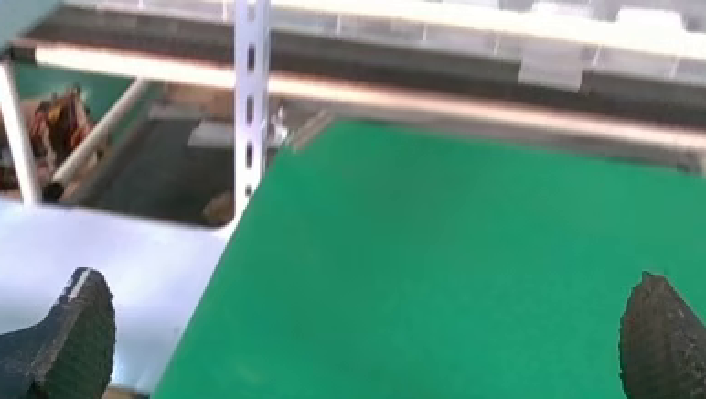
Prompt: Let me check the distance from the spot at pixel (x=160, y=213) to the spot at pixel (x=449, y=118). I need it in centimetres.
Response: 56.0 centimetres

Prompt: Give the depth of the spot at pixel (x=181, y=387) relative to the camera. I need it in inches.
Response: 20.0 inches

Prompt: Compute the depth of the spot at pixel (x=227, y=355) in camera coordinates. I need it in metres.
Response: 0.531 metres

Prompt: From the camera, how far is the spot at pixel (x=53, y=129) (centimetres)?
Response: 185.3 centimetres

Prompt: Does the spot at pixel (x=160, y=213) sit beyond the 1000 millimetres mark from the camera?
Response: Yep

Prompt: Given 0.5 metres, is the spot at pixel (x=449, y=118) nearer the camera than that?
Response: Nope

